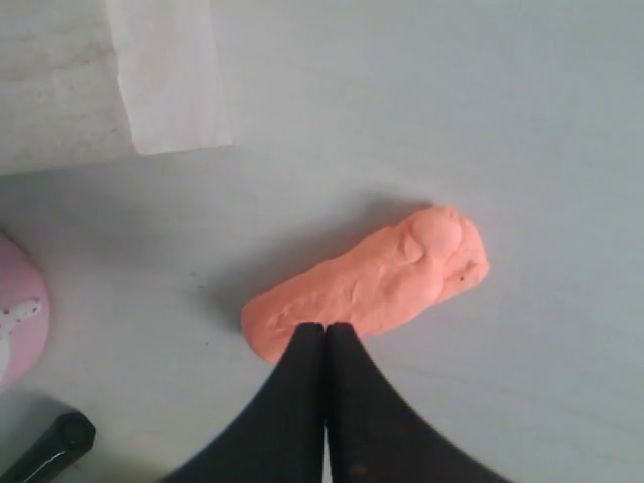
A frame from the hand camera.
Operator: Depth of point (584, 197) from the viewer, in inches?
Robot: About 5.9 in
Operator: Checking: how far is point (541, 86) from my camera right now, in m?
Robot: About 0.147 m
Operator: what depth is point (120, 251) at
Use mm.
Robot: About 179 mm
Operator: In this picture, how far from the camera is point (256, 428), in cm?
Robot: About 7.4 cm
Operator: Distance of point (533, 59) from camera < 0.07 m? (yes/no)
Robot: No
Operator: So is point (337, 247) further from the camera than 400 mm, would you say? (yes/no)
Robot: No
